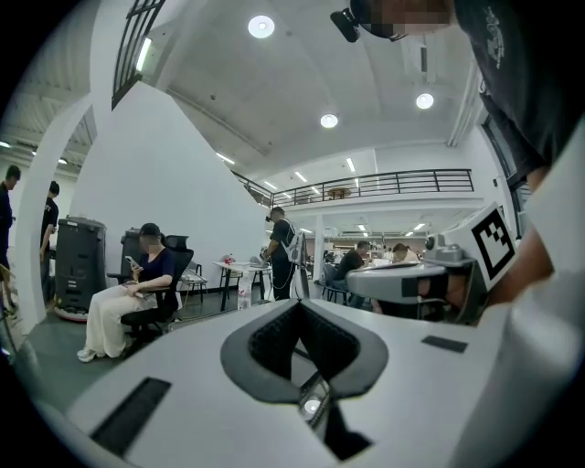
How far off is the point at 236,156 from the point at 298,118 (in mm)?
4006

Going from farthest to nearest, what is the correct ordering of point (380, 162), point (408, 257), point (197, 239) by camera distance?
point (380, 162), point (197, 239), point (408, 257)

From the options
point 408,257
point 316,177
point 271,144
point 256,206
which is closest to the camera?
point 408,257

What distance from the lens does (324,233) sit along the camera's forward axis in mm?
4816

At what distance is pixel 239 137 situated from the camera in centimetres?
525.5

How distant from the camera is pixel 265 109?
3.983 m

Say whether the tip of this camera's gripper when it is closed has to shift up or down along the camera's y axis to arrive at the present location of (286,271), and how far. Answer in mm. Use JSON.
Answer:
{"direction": "down", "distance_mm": 412}

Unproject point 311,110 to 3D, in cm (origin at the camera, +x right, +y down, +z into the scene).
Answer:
(60.6, -439.9, 392.3)

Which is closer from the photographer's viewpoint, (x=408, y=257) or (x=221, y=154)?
(x=408, y=257)

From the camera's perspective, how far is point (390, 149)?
13.582ft

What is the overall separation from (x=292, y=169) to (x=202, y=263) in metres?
5.813

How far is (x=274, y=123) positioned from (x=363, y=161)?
4.241m

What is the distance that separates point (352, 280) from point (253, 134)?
701.5cm

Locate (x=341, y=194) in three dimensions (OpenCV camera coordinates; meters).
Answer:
(1.811, -1.518, 5.038)

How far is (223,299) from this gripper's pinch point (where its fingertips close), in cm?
211.8

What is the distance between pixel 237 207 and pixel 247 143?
4.589 metres

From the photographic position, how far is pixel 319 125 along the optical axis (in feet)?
14.969

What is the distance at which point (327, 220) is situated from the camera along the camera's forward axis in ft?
17.588

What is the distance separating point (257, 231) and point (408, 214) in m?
5.048

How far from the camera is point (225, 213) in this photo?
109.01 inches

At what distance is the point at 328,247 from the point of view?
15.872ft

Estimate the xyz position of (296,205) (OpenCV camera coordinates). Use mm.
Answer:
(93, -1072, 5110)

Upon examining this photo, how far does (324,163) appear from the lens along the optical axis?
6272mm

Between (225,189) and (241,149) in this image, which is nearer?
(225,189)

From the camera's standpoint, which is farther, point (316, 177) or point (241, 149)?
point (316, 177)

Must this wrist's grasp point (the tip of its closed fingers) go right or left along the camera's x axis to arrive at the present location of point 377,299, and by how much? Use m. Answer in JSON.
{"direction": "right", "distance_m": 0.081}

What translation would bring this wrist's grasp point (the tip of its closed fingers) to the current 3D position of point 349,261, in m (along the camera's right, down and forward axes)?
(0.874, 0.396, 1.977)
